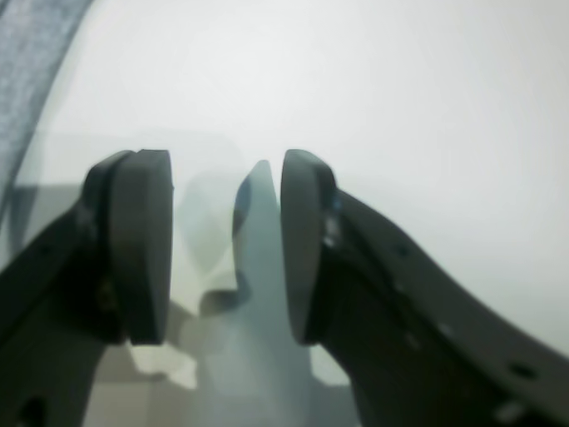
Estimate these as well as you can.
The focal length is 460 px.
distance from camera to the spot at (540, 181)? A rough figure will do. 14 centimeters
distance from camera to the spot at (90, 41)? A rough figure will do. 11 centimeters
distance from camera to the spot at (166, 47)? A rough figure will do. 12 centimeters
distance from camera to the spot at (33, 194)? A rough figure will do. 12 centimeters
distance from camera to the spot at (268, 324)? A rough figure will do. 14 centimeters
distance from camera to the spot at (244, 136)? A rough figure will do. 12 centimeters
